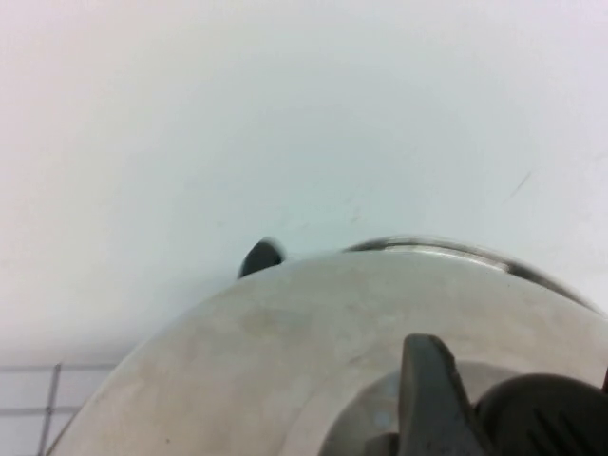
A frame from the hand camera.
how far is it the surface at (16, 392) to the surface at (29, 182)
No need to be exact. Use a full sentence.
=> The actual distance between the surface at (16, 392) and the surface at (29, 182) is close to 166mm.
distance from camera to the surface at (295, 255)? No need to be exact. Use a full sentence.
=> The range from the camera to the surface at (295, 255) is 463mm.
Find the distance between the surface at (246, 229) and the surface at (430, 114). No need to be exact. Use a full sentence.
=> Measured point to point, the surface at (246, 229) and the surface at (430, 114) are 163mm apart.
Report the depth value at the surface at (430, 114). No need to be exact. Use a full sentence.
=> In camera coordinates, the surface at (430, 114) has a depth of 427mm.
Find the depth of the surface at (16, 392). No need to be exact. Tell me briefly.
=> The surface at (16, 392) is at a depth of 435mm.
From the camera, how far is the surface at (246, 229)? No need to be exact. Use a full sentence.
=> The distance from the camera to the surface at (246, 229) comes out to 440mm.
